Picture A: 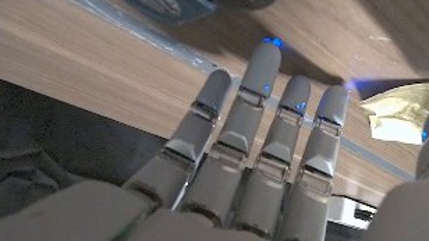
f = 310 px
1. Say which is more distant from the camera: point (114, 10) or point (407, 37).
It would be point (114, 10).
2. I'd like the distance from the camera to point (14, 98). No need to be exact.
Roughly 412 mm.
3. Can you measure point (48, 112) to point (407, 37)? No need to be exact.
412 mm
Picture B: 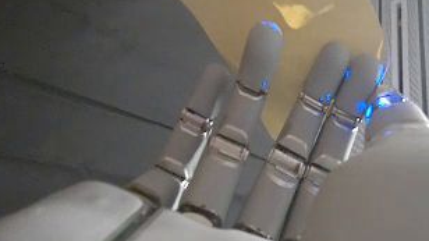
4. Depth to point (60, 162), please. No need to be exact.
The depth is 421 mm.
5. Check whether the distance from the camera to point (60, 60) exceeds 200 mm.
Yep.
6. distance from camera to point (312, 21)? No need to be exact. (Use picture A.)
About 129 mm from the camera.
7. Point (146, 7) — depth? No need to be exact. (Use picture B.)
That's 545 mm.
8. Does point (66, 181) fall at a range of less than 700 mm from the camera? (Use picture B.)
Yep.
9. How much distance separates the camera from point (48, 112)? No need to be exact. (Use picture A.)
It's roughly 426 mm from the lens.
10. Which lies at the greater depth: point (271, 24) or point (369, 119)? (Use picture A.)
point (369, 119)
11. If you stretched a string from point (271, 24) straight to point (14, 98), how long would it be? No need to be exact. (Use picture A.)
Somewhere around 367 mm.
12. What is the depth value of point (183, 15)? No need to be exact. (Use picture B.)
582 mm or so.
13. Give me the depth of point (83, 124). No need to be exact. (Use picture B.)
446 mm from the camera.
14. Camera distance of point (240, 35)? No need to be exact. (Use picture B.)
139 mm from the camera.
